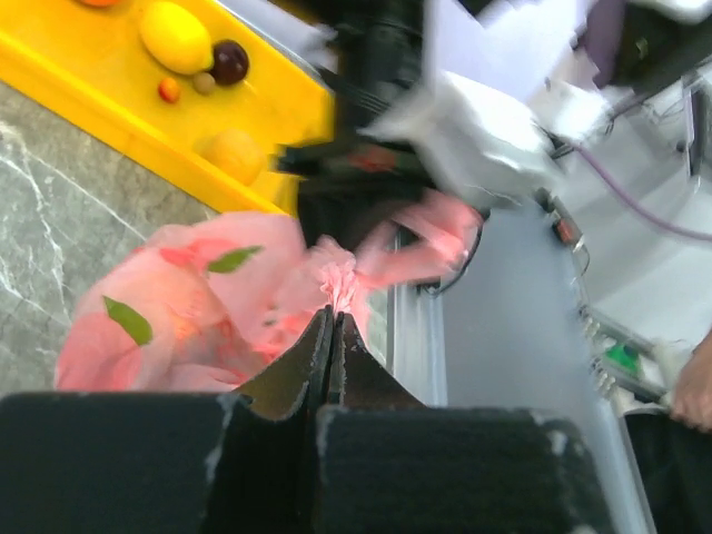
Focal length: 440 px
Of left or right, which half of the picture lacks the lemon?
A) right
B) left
A)
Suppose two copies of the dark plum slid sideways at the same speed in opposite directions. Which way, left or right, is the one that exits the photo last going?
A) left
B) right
B)
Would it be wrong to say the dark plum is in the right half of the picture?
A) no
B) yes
B)
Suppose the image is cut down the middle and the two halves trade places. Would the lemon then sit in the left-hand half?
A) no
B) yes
A)
